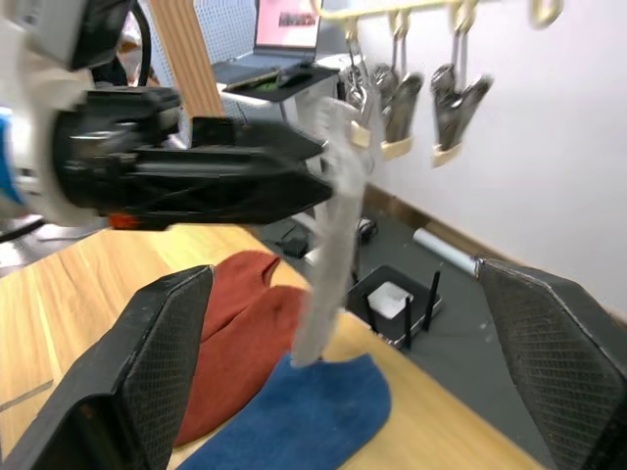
Which is nearer to us in this shot, point (408,397) or point (175,42)? Tell me briefly. Point (408,397), I think.
Is point (188,23) nearer to the point the photo was taken from than point (106,240)? (Y/N) Y
Looking at this photo, what's the depth of point (265,311)? Tell me briefly. I'd say 36 centimeters.
Measure point (366,427) to point (106,240), straight line. Tell me briefly. That's roughly 41 centimeters.
Less than 20 centimeters from the camera: is that where point (284,421) is? (Y/N) N
Distance of point (366,427) from the lens? Tell me briefly. That's 27 centimeters.
How far are point (175,42) and point (408,397) from each other? Tell me briefly. About 41 centimeters, straight-line.
